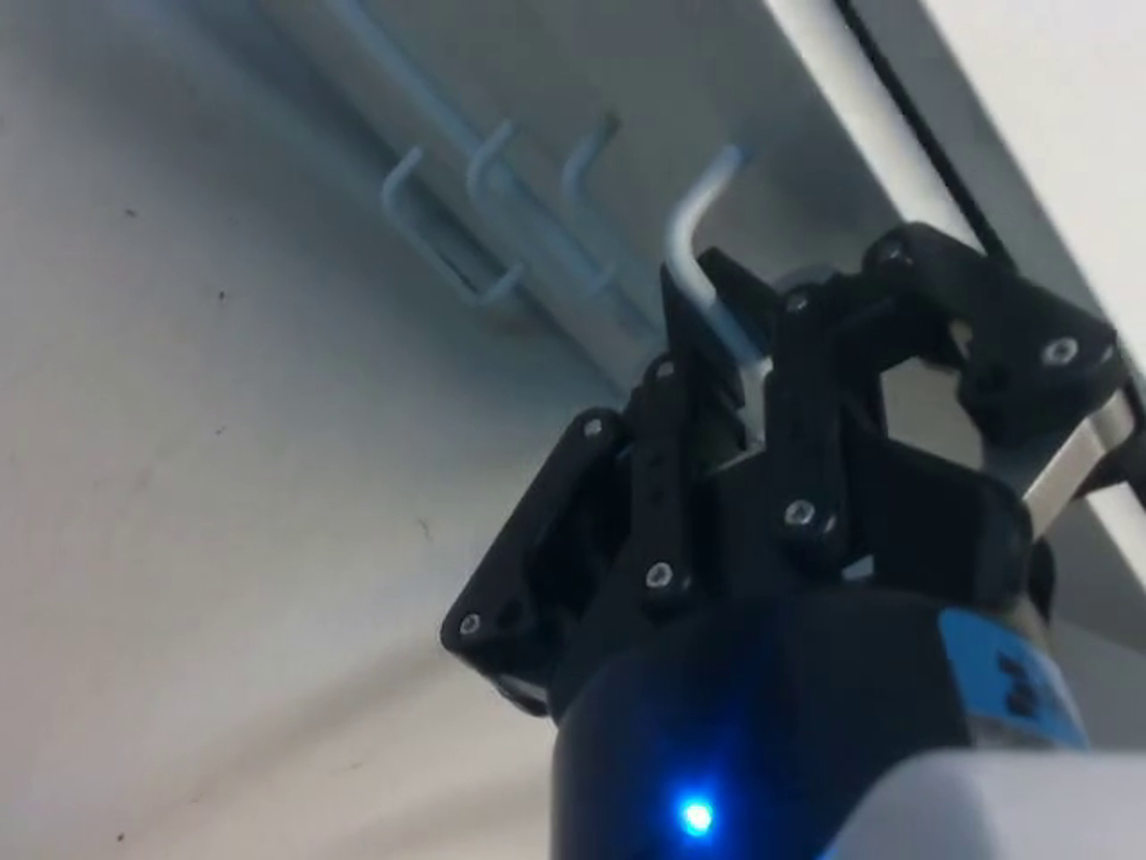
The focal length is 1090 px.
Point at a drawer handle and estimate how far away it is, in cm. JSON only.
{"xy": [436, 233], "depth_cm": 48.6}
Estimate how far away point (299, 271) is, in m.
0.48
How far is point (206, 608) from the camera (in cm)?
49.1
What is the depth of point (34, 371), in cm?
44.1
